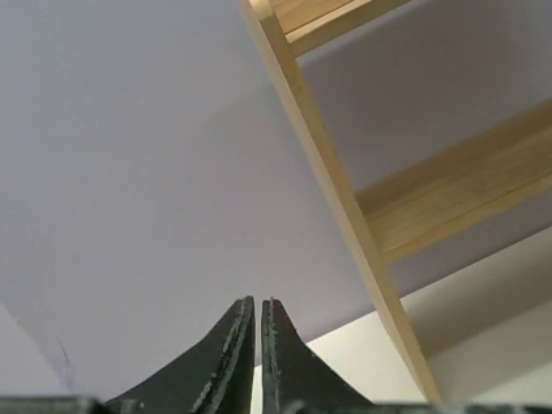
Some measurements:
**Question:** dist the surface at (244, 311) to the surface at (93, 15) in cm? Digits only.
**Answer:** 62.1

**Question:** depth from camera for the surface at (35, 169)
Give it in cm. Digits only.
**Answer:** 69.0

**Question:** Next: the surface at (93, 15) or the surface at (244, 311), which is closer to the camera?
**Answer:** surface at (244, 311)

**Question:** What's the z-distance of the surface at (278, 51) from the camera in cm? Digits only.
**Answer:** 44.0

